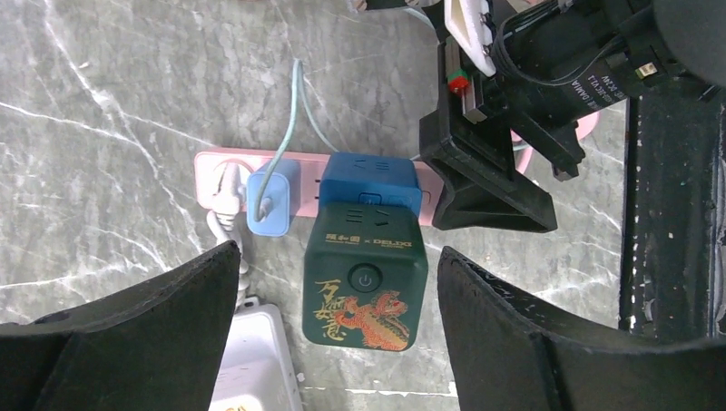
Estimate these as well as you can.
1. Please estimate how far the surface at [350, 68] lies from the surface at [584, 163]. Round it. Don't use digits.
twenty-one centimetres
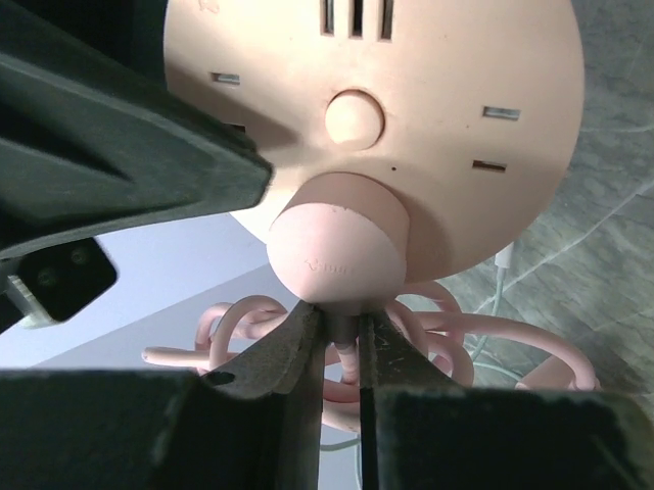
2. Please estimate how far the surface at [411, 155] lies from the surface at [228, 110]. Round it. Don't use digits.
five centimetres
